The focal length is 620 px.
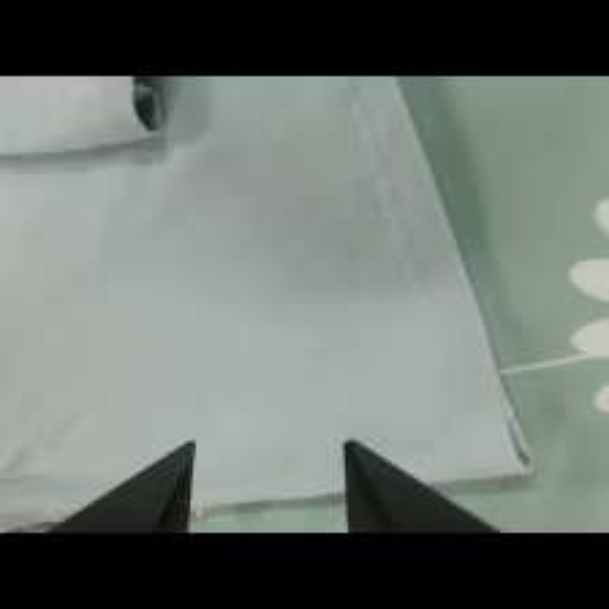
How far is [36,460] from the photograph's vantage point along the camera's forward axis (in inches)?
16.41

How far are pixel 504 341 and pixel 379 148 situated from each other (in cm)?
8.4

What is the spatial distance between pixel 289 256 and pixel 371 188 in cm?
4.7

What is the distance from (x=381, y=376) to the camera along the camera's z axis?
25.7cm

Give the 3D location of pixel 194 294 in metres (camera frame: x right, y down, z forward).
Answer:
(-0.034, -0.021, 0.300)

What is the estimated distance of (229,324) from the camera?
0.293 metres

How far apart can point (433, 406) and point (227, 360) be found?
0.101m

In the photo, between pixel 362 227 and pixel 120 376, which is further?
pixel 120 376

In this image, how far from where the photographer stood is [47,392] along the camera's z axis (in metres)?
0.388

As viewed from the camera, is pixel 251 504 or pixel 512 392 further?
pixel 251 504

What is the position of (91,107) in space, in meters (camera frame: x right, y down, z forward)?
(-0.083, -0.110, 0.298)

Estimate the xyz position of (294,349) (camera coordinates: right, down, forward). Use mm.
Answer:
(14, 5, 276)

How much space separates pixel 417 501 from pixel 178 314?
0.614 ft

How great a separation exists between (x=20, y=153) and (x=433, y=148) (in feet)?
0.741

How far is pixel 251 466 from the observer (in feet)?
1.020

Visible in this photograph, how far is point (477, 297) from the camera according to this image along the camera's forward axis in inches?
8.94

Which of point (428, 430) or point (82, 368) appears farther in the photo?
point (82, 368)

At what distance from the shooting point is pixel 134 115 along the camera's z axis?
28.3 centimetres

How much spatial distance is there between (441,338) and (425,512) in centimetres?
11.0

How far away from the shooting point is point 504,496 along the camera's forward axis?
0.244 m

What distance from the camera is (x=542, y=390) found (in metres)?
0.224
